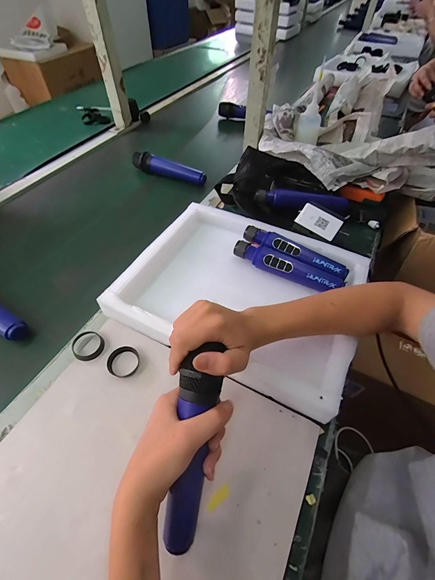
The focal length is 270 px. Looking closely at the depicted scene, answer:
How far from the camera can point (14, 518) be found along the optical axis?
28.3 centimetres

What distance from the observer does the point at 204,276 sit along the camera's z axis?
0.467 m

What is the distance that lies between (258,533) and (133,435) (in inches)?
6.83

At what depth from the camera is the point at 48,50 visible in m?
1.920

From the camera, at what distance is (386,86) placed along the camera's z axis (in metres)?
1.000

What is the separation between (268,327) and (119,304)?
218 millimetres

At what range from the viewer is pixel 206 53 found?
1.620 meters

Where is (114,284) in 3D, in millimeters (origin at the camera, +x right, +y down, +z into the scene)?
(-160, -8, 418)

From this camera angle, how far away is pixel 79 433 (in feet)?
1.097

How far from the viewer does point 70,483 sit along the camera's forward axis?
30.3cm

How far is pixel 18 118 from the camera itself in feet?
3.036

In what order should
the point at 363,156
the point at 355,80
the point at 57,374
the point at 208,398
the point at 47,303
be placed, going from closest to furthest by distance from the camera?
the point at 208,398
the point at 57,374
the point at 47,303
the point at 363,156
the point at 355,80

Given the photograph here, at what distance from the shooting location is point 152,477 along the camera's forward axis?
9.08 inches

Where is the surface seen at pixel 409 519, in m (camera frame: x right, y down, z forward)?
(0.252, 0.302, 0.354)

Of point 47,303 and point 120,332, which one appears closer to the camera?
point 120,332

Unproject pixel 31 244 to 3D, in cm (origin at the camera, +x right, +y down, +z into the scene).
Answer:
(-38.9, -9.4, 56.4)

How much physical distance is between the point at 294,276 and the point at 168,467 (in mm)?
329

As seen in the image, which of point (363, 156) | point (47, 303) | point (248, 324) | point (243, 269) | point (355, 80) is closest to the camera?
point (248, 324)

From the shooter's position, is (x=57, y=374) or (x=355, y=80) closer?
(x=57, y=374)

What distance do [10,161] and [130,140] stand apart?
0.337 m

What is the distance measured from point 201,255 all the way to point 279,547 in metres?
0.398

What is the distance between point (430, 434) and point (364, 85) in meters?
1.221

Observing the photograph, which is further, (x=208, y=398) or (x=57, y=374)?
(x=57, y=374)
